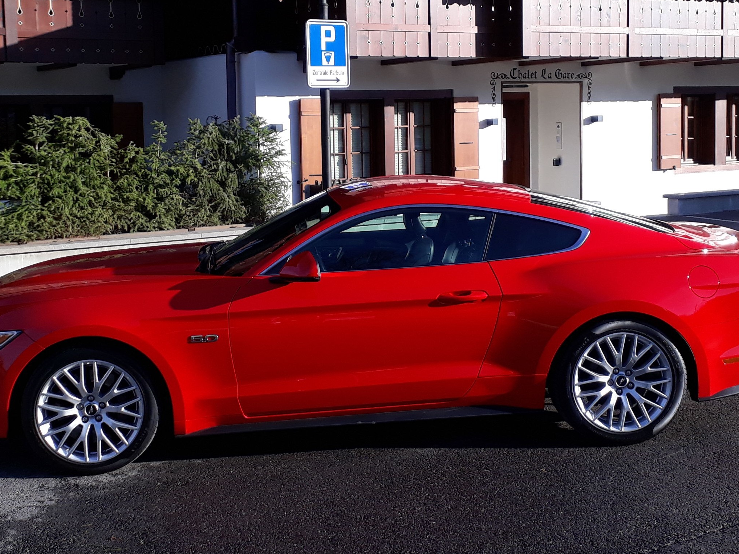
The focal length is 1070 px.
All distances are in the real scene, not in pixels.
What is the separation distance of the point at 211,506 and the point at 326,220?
5.30ft

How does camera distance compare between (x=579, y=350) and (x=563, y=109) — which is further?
(x=563, y=109)

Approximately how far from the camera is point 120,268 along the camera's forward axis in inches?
230

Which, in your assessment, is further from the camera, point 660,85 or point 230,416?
point 660,85

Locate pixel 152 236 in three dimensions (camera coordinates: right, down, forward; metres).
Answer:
(-2.72, -0.50, 13.31)

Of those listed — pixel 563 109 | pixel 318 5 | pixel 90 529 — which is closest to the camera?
pixel 90 529

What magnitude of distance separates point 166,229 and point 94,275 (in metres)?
8.47

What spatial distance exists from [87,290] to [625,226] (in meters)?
2.90

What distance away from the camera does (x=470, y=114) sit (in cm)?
1840

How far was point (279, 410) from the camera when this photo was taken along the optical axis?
17.9 feet

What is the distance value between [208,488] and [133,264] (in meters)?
1.45

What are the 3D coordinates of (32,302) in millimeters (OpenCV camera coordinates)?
(-1693, 127, 5310)

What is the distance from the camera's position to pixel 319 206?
595 centimetres

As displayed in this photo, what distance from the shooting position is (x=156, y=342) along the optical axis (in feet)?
17.3

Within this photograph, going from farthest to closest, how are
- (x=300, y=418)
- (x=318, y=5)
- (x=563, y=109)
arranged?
(x=563, y=109), (x=318, y=5), (x=300, y=418)

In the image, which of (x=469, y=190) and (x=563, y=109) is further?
(x=563, y=109)

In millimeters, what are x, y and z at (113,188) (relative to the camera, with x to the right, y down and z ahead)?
(-3302, -1145, 13663)

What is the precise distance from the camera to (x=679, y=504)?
4.89m

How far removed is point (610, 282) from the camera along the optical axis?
5.65 meters

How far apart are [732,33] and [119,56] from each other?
11047mm

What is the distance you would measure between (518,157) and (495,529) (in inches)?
642

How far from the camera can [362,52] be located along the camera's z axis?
15.8 m

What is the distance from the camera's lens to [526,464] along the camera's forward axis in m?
5.49
